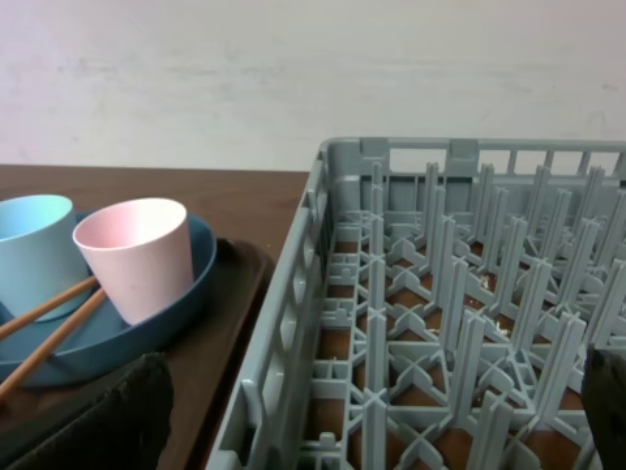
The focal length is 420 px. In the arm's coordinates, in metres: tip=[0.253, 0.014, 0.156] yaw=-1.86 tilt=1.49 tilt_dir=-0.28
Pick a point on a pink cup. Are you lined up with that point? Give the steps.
Pink cup: at (146, 268)
Where the gripper would land if lowered straight down: below the image
Offset right in the image ≈ -0.158 m
Offset up in the image ≈ 0.176 m
Image right, in the arm's axes = (cos(yaw), sin(yaw)) = (cos(-1.86), sin(-1.86)) = (-0.285, -0.958)
Image up, in the arm's axes = (-sin(yaw), cos(yaw)) = (0.958, -0.285)
Move = offset right × image right + offset up × image up = -0.158 × (-0.285, -0.958) + 0.176 × (0.958, -0.285) = (0.214, 0.101) m
Goal = tip + move = (0.253, 0.014) + (0.214, 0.101) = (0.467, 0.115) m
Distance to move = √(0.214² + 0.101²) = 0.237 m
Lined up (within 0.02 m)? 0.237 ≥ 0.02, so no
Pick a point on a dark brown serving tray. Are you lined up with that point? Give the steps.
Dark brown serving tray: at (205, 353)
Where the gripper would land if lowered straight down: below the image
Offset right in the image ≈ -0.125 m
Offset up in the image ≈ 0.162 m
Image right, in the arm's axes = (cos(yaw), sin(yaw)) = (cos(-1.86), sin(-1.86)) = (-0.285, -0.958)
Image up, in the arm's axes = (-sin(yaw), cos(yaw)) = (0.958, -0.285)
Move = offset right × image right + offset up × image up = -0.125 × (-0.285, -0.958) + 0.162 × (0.958, -0.285) = (0.191, 0.074) m
Goal = tip + move = (0.253, 0.014) + (0.191, 0.074) = (0.444, 0.088) m
Distance to move = √(0.191² + 0.074²) = 0.205 m
Lined up (within 0.02 m)? 0.205 ≥ 0.02, so no
